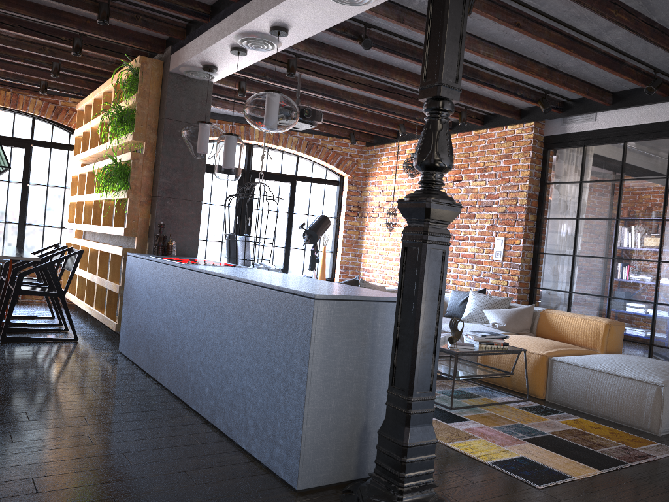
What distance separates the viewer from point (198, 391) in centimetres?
338

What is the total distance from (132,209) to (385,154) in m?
4.17

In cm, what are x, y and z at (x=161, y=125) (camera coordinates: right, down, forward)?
(-150, -112, 502)

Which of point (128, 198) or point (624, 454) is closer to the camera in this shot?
point (624, 454)

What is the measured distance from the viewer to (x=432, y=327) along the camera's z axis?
2365mm

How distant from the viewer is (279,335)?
264cm

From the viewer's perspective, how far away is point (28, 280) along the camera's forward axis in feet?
19.1

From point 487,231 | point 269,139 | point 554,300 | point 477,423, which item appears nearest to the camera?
point 477,423

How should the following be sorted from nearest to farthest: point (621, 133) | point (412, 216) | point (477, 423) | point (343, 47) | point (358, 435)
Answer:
point (412, 216) → point (358, 435) → point (477, 423) → point (343, 47) → point (621, 133)

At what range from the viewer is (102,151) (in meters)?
5.92

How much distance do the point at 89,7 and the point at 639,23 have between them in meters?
3.81

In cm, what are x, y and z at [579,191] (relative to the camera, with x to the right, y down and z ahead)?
(248, -64, 588)

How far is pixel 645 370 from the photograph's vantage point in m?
4.11

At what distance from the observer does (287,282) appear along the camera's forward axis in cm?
298

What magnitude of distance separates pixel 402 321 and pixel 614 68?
3301 millimetres

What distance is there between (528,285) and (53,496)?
17.0ft

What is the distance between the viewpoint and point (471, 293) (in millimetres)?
6066

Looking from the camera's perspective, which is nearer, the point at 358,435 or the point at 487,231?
the point at 358,435

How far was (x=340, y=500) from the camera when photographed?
241cm

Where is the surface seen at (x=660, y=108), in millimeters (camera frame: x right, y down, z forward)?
(2952, -1328, 5251)

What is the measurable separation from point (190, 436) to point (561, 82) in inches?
162

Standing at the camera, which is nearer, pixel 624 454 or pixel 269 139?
pixel 624 454

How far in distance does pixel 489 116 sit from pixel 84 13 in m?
4.27
